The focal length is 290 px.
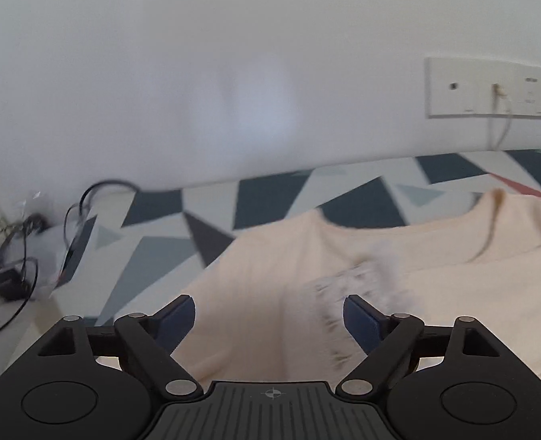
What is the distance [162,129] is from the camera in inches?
16.21

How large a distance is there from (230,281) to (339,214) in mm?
150

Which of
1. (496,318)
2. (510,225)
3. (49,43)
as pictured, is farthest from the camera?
(49,43)

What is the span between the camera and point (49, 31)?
0.967ft

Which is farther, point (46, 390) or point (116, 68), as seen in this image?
point (116, 68)

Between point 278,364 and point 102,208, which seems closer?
point 278,364

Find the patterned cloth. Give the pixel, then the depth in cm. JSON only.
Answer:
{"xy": [268, 206], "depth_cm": 38.2}

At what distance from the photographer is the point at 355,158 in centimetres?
42.9

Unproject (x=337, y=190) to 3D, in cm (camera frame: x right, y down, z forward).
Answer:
(8.7, -3.8, 38.0)

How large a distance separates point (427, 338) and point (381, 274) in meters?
0.195

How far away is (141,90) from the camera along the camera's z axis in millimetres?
373

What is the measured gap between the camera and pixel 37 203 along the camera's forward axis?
479 millimetres

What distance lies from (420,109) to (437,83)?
0.050 meters

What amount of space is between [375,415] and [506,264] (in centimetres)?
28.4

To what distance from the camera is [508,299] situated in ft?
0.656

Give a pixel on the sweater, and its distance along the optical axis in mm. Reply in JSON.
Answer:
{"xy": [424, 290], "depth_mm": 239}

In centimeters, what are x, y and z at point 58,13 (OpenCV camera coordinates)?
(-31.5, -31.2, 28.0)

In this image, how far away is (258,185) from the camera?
42.4 centimetres

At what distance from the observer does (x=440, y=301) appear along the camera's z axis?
8.84 inches
